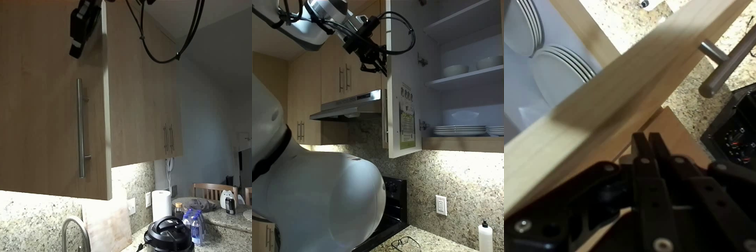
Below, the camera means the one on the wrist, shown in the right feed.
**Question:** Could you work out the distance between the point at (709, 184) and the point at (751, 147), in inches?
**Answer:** about 41.5 in

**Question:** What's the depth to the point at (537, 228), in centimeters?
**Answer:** about 8.2 cm

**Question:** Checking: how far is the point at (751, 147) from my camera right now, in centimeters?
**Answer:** about 106.2 cm

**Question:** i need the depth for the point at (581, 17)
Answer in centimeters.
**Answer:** about 56.5 cm

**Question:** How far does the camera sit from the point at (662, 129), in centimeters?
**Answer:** about 58.1 cm

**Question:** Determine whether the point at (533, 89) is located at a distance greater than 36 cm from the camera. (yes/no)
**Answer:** yes

